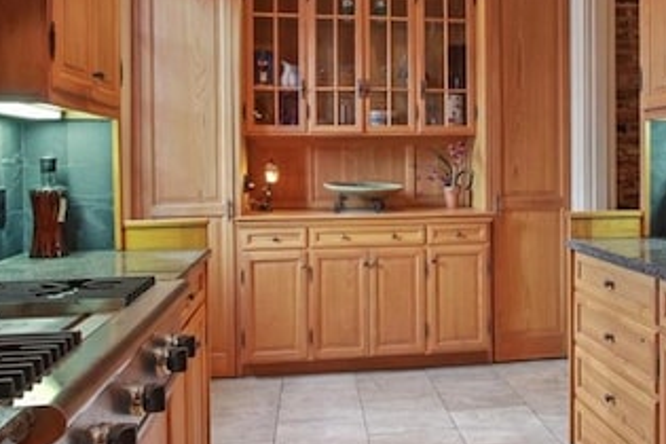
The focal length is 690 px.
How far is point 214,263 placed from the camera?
3.90m

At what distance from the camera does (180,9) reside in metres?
3.79

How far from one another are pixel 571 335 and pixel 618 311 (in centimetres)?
45

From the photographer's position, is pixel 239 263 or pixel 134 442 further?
pixel 239 263

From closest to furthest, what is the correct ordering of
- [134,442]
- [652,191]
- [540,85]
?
[134,442], [652,191], [540,85]

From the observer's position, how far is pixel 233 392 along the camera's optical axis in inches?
148

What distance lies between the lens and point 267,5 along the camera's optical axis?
13.2 ft

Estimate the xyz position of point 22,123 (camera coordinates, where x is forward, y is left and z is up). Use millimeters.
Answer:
(2742, 1142, 376)

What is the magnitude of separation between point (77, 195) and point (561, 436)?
224 centimetres

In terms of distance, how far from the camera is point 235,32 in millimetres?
3793

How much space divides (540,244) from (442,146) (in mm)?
884

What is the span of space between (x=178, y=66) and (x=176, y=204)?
74 centimetres

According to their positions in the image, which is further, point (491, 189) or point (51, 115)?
point (491, 189)

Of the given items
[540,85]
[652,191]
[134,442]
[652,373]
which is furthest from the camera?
[540,85]

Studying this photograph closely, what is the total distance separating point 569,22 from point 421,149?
3.91ft

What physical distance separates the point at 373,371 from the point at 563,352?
3.72ft

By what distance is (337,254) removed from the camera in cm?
389

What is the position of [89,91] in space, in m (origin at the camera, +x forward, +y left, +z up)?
(2.42, 0.80, 0.44)

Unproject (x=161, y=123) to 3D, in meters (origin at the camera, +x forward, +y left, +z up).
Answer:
(3.84, 0.90, 0.54)

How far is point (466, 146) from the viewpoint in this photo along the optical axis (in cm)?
426

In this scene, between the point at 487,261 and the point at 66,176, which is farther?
the point at 487,261

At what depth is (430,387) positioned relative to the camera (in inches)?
145

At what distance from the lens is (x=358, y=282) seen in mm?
3915
